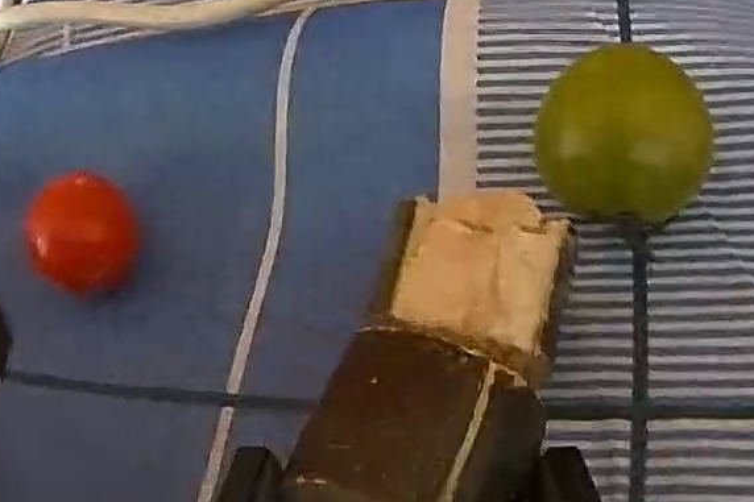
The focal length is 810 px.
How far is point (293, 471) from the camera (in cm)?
11.4
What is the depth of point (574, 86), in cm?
14.1
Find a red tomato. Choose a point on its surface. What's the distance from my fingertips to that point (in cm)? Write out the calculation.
Where the fingertips would meet: pixel (412, 474), depth: about 12.9 cm
Red tomato: pixel (82, 227), depth: about 16.7 cm
Ahead = object depth - fingertip depth = 16.7 - 12.9 = 3.8 cm
Right of the fingertips: about -7.2 cm
Down from the fingertips: about -4.2 cm
Straight-line distance = sqrt(ahead^2 + right^2 + down^2) = sqrt(3.8^2 + (-7.2)^2 + (-4.2)^2) = 9.2 cm
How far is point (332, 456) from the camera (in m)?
0.113
